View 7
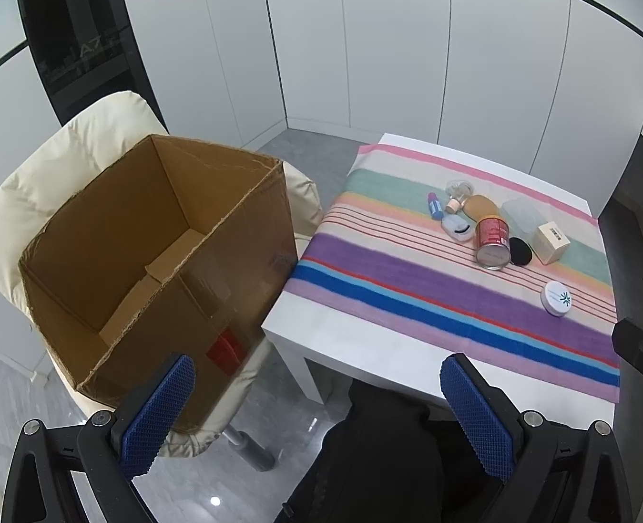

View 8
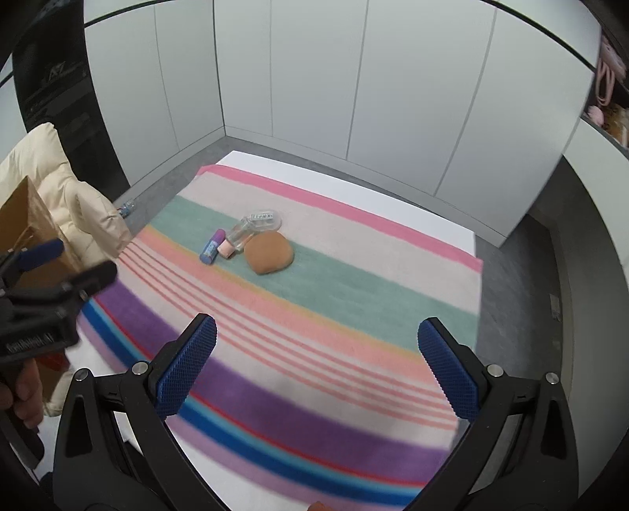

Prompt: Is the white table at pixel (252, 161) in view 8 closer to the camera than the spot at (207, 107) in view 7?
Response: Yes.

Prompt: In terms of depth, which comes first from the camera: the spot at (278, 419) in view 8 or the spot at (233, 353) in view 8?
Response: The spot at (278, 419) in view 8.

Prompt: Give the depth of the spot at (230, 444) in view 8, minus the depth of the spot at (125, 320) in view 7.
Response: -23.4 centimetres.

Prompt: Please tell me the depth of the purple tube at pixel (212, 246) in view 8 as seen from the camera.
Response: Around 31.5 centimetres.

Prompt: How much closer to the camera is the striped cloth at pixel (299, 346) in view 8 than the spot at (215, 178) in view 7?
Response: 12.7 centimetres.

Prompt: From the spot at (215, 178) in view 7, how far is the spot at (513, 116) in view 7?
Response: Around 118.7 centimetres.

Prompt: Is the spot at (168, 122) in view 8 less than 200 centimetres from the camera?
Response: Yes.

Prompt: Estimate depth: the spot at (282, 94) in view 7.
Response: Around 147.6 centimetres.

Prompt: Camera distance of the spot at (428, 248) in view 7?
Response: Around 41.8 centimetres.

